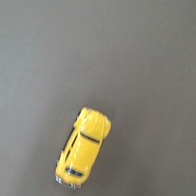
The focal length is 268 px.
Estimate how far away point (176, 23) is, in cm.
39.3
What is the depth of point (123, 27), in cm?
38.3
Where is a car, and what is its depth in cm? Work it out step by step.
Position in the image: (83, 147)
Edge pixels: (66, 183), (98, 112)
Size in the image = √((98 − 66)² + (183 − 112)²) = 78 px
Physical size ≈ 10.6 cm
Depth = focal length × physical size / size in the image = 268 × 10.6 / 78 = 36.4 cm
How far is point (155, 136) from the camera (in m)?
0.398
